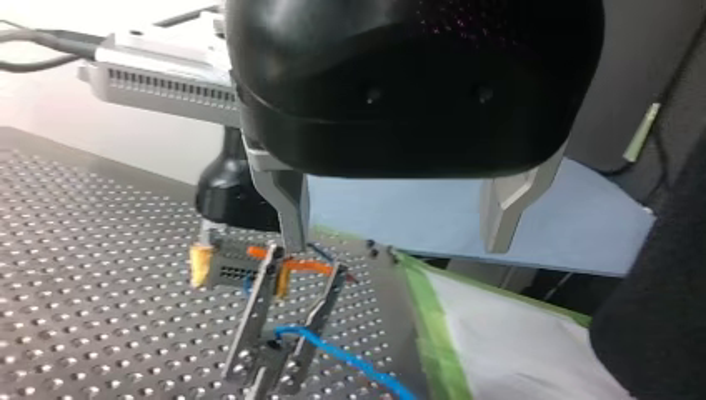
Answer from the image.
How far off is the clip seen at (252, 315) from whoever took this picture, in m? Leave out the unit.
0.191
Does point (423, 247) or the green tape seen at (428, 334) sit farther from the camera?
point (423, 247)
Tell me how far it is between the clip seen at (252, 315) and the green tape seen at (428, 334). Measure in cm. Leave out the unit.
35.4
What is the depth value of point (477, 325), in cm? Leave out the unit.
58.0
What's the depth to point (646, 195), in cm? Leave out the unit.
99.2
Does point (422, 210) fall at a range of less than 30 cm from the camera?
nope
